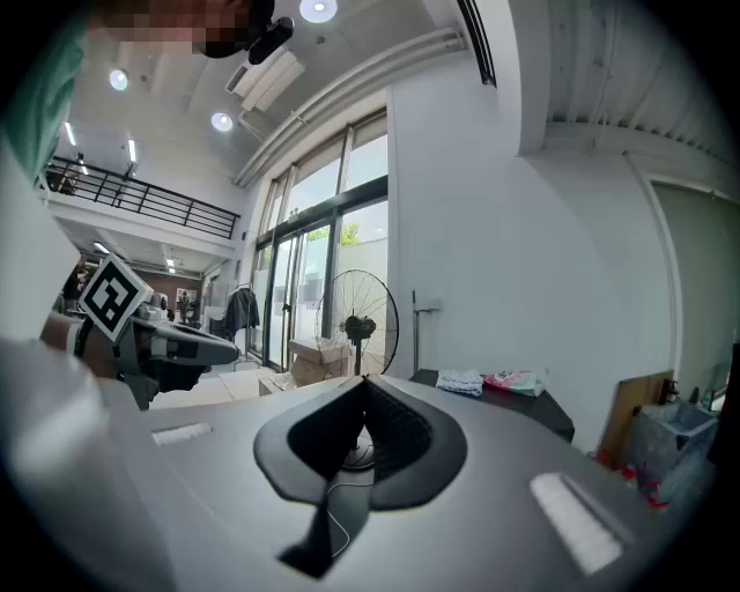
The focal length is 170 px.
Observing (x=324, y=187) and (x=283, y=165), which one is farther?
(x=283, y=165)

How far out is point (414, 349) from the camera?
44.50 inches

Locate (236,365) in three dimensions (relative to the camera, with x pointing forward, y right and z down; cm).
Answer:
(242.2, -220.4, 130.4)

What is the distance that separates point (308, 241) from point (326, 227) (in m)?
0.389

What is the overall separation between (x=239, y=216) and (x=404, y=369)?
198.39 inches

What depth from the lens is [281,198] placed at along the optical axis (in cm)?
315.6

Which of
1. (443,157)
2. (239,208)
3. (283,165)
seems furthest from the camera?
(239,208)

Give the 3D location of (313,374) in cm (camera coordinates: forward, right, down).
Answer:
(139.5, -45.8, 73.7)

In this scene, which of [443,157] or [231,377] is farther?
[231,377]

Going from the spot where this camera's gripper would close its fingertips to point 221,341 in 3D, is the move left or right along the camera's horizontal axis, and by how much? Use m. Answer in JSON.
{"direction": "left", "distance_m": 0.167}

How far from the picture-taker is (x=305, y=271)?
2394 mm

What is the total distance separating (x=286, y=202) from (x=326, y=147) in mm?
1293

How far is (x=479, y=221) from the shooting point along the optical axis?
40.68 inches

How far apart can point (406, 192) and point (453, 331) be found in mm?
1159

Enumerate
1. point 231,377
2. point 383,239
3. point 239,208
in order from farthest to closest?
1. point 239,208
2. point 231,377
3. point 383,239

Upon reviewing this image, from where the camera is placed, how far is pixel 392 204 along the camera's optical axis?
1416 millimetres

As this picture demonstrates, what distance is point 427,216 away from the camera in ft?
4.072

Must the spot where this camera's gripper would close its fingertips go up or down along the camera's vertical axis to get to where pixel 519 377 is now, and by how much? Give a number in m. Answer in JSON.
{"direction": "down", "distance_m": 0.287}

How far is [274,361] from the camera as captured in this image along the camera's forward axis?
263.9cm

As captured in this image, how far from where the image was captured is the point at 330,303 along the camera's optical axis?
195.1cm

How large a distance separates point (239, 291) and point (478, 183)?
11.287 feet

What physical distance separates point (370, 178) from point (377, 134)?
0.891 metres

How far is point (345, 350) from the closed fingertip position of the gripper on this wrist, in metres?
1.523

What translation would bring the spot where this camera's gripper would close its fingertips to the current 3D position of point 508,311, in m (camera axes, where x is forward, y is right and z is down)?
(0.781, 0.862, 0.084)

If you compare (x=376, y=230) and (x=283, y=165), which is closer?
(x=376, y=230)

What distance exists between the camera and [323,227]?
232.0 cm

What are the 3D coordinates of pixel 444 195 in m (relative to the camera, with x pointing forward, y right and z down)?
(1.181, 0.593, -0.710)
